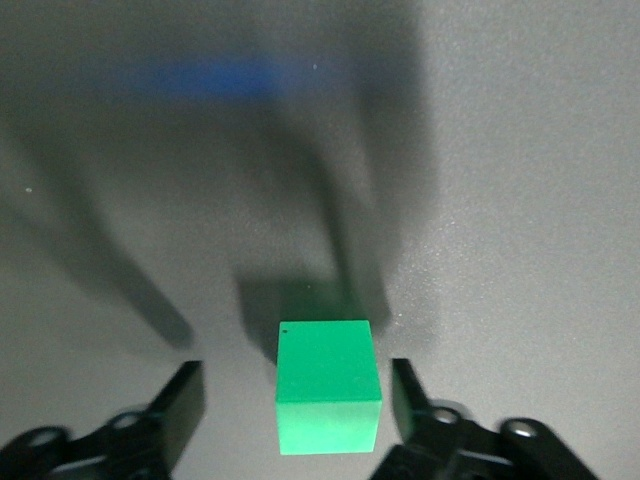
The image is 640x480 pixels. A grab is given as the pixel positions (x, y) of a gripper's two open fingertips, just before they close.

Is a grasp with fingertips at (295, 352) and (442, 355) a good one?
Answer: No

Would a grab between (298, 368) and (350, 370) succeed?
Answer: No

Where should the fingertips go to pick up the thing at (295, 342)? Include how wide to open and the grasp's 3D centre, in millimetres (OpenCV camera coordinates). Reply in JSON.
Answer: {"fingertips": [[251, 370], [396, 367]], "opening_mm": 56, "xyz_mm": [0, 48, 148]}

